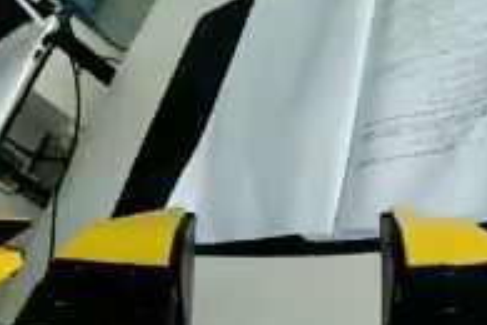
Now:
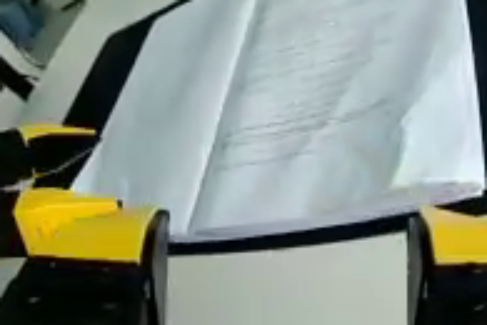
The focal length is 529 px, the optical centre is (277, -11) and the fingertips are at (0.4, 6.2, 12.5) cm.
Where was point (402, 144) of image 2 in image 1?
out of view
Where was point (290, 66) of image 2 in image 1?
[434, 49]
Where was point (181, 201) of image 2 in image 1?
[321, 197]
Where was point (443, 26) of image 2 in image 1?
out of view
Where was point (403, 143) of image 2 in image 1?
out of view
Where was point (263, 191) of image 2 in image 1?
[425, 184]
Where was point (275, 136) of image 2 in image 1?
[431, 124]
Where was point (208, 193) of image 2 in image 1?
[355, 188]
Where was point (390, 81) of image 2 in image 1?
out of view
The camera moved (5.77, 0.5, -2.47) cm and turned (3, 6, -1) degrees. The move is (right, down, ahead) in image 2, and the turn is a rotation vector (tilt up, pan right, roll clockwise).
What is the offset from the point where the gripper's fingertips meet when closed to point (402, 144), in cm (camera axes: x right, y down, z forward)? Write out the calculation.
Same point in image 1: out of view, so can't triangulate
Depth ≈ 25.4 cm
Right of the camera ≈ 6.3 cm
Down from the camera ≈ 7.9 cm
Offset = (right, down, depth) - fingertips = (6.3, 7.9, 25.4) - (0.4, 6.2, 12.5) = (5.9, 1.7, 12.9) cm
Between the fingers? no
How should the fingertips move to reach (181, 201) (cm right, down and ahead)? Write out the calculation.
Same point in image 1: (321, 197)
Lens distortion: too large to triangulate
Depth ≈ 33.3 cm
Right of the camera ≈ -6.5 cm
Down from the camera ≈ 14.3 cm
Offset = (right, down, depth) - fingertips = (-6.5, 14.3, 33.3) - (0.4, 6.2, 12.5) = (-6.9, 8.1, 20.8) cm
Between the fingers? no
